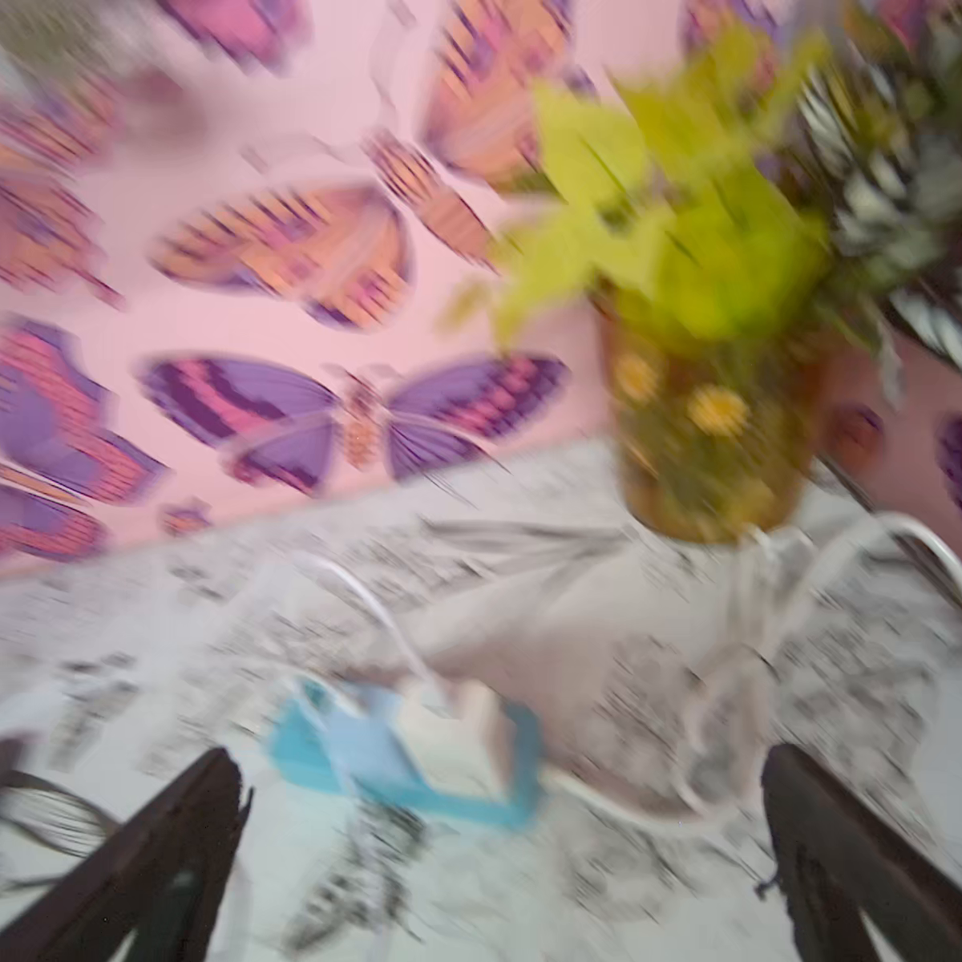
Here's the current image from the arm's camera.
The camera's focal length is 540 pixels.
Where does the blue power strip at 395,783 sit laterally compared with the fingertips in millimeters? My estimate is 54 mm to the left.
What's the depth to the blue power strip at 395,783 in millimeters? It's roughly 280 mm from the lens.
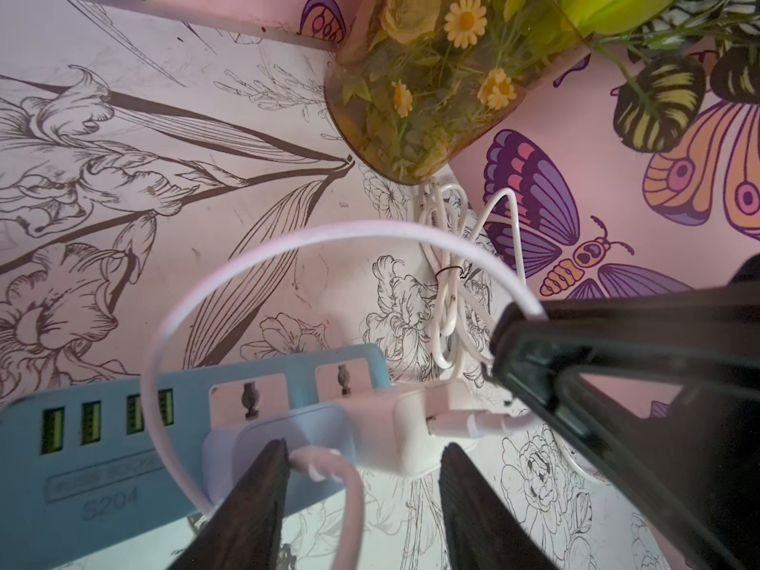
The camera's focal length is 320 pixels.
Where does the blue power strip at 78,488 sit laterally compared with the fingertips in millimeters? My estimate is 93 mm to the left.
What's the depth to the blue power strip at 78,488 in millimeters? It's roughly 103 mm from the lens.
